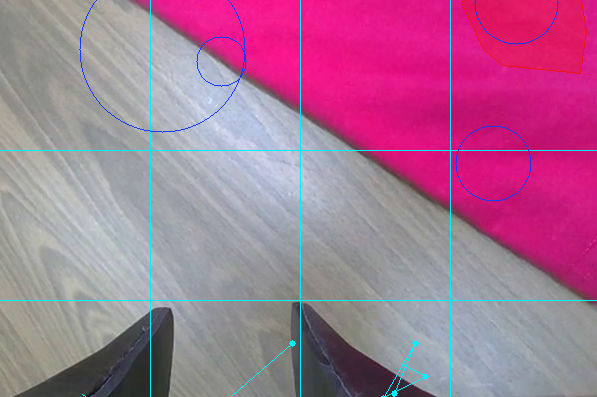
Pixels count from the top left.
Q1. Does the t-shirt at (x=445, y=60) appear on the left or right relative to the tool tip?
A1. right

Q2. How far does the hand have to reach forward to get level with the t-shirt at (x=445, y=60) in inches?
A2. 5.5

